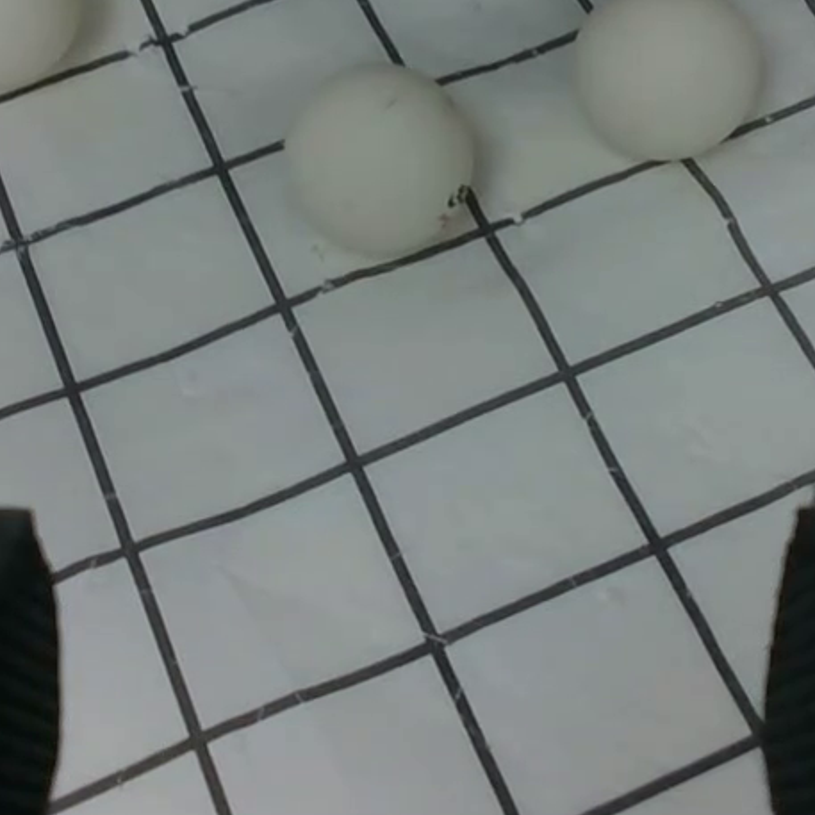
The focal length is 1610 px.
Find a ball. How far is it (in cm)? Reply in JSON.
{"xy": [667, 41], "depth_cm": 34.0}
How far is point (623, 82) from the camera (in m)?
0.34
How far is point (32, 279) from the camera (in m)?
0.35
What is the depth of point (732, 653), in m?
0.31
